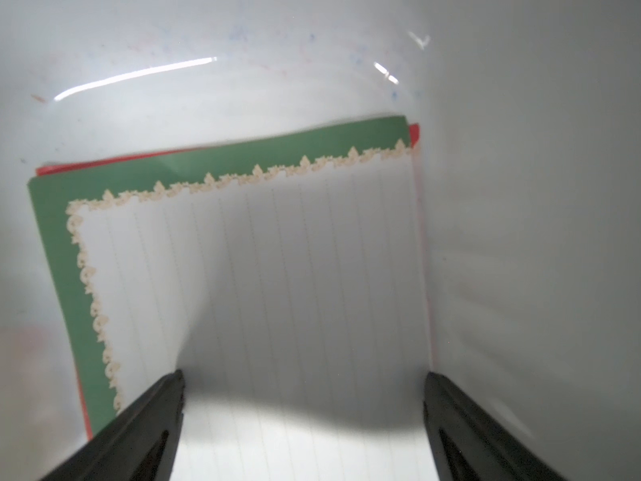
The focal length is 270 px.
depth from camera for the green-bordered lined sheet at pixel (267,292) about 0.095 m
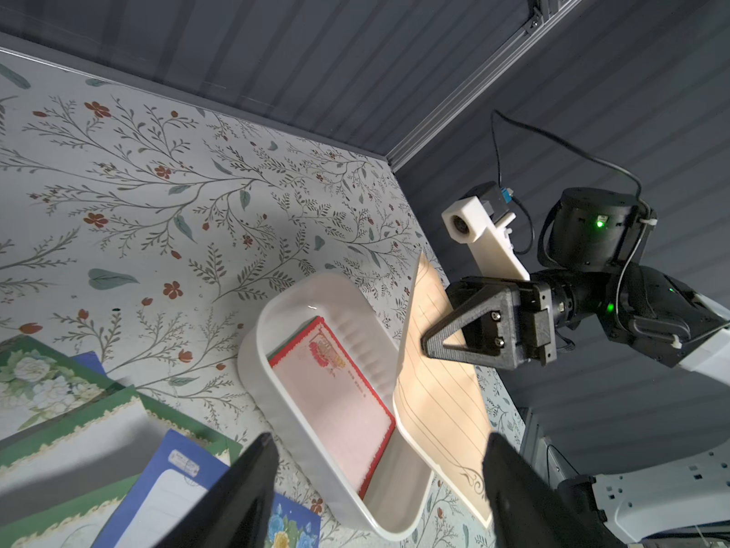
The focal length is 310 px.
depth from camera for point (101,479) about 0.209 m
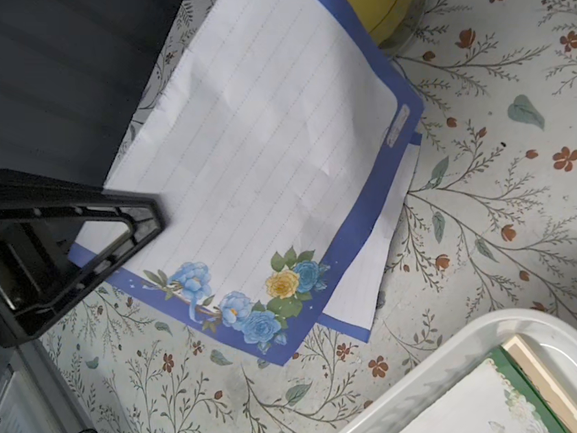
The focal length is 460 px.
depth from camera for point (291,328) about 0.247 m
